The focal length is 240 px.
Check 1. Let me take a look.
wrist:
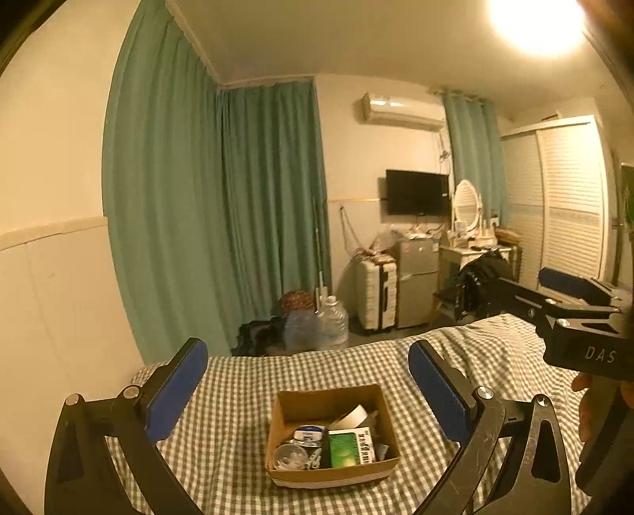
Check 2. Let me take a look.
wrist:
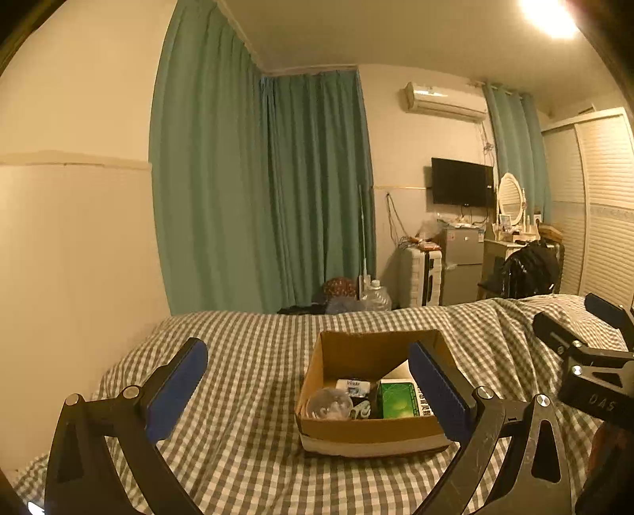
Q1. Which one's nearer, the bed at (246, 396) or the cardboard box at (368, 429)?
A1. cardboard box

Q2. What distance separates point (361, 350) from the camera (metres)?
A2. 0.411

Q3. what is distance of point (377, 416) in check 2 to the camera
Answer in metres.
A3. 0.279

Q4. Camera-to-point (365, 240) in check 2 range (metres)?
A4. 2.279

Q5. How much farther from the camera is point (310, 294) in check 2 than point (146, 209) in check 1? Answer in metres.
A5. 1.583

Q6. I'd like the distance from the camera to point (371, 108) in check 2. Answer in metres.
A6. 1.932

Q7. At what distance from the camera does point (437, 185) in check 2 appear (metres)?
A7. 1.935

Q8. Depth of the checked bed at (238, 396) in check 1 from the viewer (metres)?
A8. 0.567

